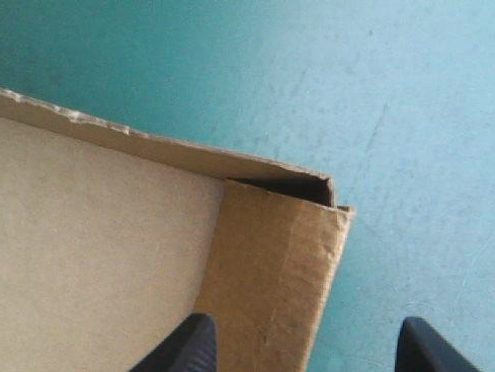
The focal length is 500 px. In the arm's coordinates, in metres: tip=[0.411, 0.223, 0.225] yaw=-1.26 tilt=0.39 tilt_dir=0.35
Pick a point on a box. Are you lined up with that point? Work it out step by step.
Box: pixel (117, 230)
Spot straight below the gripper: (305, 287)
Gap right in the image ~ -0.095 m
Gap up in the image ~ 0.028 m
Image right, in the arm's axes = (cos(yaw), sin(yaw)) = (cos(-1.26), sin(-1.26)) = (0.306, -0.952)
Image up, in the arm's axes = (-sin(yaw), cos(yaw)) = (0.952, 0.306)
Move = gap right * image right + gap up * image up = -0.095 * (0.306, -0.952) + 0.028 * (0.952, 0.306) = (-0.002, 0.099) m
Target = tip + move = (0.411, 0.223) + (-0.002, 0.099) = (0.409, 0.322) m
Distance to move = sqrt((-0.002)**2 + 0.099**2) = 0.099 m
Lined up (within 0.02 m)? 0.099 >= 0.02, so no
